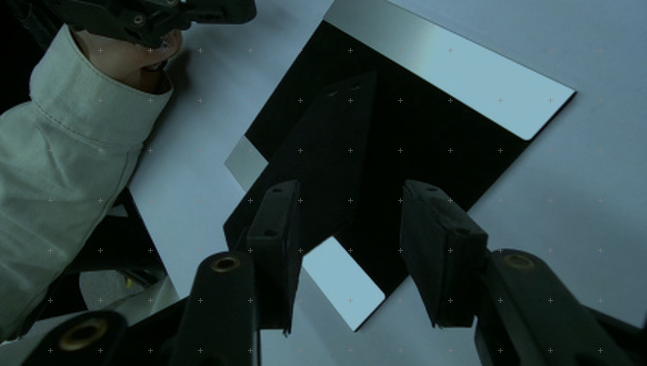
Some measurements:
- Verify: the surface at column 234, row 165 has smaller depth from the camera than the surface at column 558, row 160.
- No
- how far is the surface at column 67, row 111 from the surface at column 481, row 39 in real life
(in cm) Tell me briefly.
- About 29.1 centimeters, straight-line.
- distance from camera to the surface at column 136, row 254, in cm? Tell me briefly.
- Looks like 46.9 centimeters.
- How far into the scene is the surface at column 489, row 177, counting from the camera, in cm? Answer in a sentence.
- The camera is 16.0 centimeters from the surface at column 489, row 177.
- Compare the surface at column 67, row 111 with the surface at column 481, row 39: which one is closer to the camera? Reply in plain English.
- The surface at column 481, row 39, by the look of it.
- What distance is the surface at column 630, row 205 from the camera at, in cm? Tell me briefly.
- Roughly 13.3 centimeters.
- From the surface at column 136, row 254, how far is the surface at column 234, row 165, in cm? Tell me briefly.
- Approximately 30.8 centimeters.
